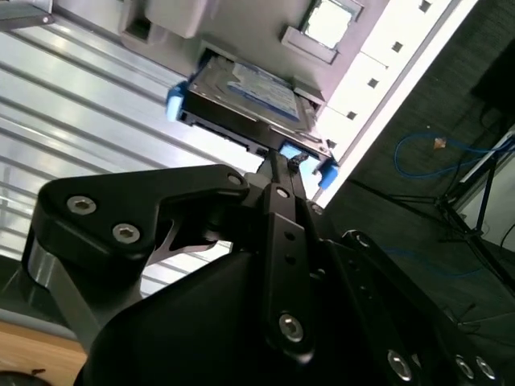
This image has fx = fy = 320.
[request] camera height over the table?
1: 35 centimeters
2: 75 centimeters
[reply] 1
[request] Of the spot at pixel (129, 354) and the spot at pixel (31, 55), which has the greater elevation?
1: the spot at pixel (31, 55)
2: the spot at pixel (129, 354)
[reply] 2
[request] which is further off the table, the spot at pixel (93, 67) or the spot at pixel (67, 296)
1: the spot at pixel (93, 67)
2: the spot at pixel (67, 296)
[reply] 2
